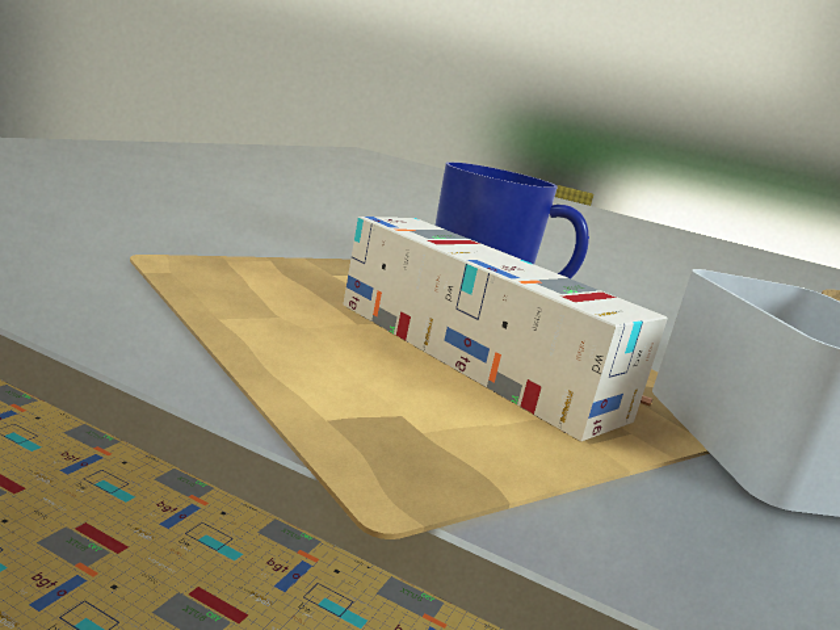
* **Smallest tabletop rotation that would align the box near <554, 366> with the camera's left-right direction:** 47°
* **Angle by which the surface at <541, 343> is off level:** 90°
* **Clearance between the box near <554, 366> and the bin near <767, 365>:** 33 mm
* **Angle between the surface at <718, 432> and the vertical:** 0°
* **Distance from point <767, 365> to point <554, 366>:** 98 mm
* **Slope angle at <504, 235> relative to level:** 88°
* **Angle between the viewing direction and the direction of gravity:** 72°
